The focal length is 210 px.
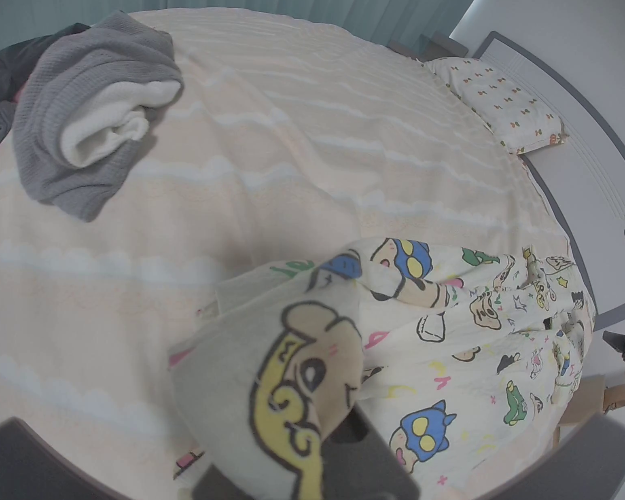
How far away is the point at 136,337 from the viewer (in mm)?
81

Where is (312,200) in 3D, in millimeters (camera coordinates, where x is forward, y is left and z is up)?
(144, 0, 34)

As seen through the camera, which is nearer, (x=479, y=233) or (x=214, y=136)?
(x=214, y=136)

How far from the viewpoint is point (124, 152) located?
0.105 metres

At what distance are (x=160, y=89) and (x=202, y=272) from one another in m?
0.176

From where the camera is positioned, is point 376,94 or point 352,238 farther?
point 376,94

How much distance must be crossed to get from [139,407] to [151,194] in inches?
4.97

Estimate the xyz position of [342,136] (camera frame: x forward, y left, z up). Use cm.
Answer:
(19.6, -3.1, 11.4)

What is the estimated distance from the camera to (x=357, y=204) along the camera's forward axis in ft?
0.515

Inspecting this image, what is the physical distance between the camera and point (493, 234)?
0.222 meters

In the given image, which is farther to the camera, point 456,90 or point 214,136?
point 456,90

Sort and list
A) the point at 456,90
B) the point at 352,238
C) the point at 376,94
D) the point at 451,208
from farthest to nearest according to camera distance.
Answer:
the point at 456,90 > the point at 376,94 > the point at 451,208 > the point at 352,238

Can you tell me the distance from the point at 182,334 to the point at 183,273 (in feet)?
0.108

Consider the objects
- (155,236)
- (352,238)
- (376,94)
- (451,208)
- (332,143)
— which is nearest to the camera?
(155,236)

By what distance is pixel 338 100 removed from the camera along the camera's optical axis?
0.240m

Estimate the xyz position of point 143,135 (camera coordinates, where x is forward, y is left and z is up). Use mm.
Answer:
(114, 122, 85)

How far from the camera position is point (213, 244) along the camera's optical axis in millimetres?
114

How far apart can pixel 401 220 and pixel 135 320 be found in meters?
0.193

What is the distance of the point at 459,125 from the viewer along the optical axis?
0.404m

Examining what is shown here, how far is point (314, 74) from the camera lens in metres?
0.268

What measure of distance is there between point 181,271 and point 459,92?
1.142m

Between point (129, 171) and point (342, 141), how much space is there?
18.6cm

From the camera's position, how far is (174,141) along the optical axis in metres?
0.137
